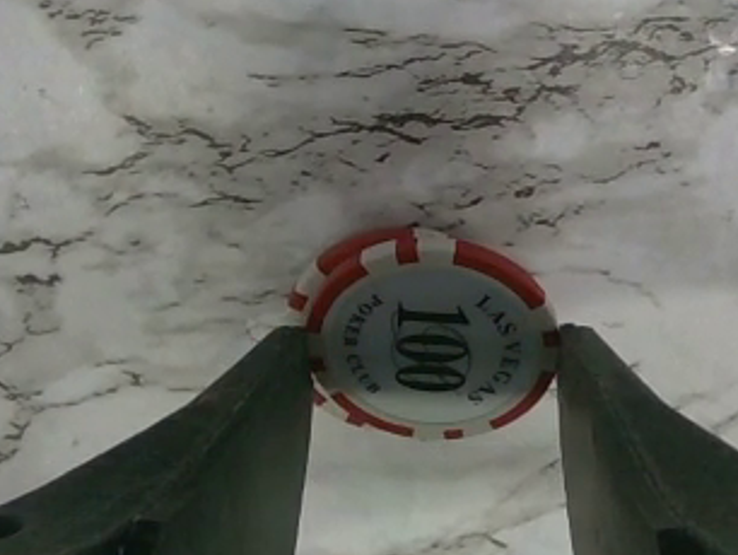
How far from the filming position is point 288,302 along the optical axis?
0.164 m

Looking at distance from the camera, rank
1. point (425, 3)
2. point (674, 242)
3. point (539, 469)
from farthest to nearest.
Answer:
1. point (539, 469)
2. point (674, 242)
3. point (425, 3)

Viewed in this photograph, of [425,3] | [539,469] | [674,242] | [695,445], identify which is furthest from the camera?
[539,469]

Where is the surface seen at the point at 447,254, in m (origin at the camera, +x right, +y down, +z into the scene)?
(0.012, -0.004, 0.143)

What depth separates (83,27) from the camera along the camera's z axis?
139 millimetres

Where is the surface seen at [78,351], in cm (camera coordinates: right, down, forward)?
(-4.9, 1.2, 17.0)

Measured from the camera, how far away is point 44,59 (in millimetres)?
142

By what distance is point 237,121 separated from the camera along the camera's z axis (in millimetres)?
147

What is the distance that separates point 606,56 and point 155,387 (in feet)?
0.316

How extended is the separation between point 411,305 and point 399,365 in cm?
1.2

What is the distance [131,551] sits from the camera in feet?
0.238

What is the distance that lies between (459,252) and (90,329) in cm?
6.6

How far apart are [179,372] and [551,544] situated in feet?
0.276

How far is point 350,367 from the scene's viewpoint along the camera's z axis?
0.154 meters

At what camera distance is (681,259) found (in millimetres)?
160

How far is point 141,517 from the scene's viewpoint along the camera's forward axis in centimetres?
8.1

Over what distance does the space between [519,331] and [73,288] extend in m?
0.074

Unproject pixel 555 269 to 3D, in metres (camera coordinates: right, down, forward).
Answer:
(0.032, -0.001, 0.161)

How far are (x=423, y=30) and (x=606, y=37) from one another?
0.028 m

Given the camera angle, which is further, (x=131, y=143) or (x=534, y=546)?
(x=534, y=546)

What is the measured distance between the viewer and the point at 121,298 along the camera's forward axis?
164 millimetres

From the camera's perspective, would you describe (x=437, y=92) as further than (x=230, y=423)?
Yes

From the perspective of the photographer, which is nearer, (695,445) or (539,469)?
(695,445)
